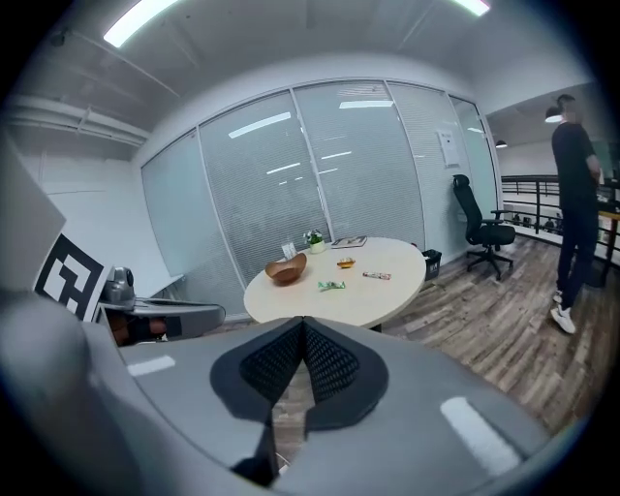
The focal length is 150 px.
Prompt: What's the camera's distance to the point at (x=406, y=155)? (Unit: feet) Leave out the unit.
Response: 4.0

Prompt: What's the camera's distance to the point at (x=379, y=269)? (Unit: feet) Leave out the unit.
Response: 2.0

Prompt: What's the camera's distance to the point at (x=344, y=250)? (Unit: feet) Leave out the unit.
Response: 3.2

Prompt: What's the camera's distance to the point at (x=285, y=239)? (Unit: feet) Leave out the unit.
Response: 4.7

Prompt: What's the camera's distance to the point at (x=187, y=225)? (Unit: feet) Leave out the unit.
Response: 4.6

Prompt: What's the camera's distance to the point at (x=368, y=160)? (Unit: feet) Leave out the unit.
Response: 4.1

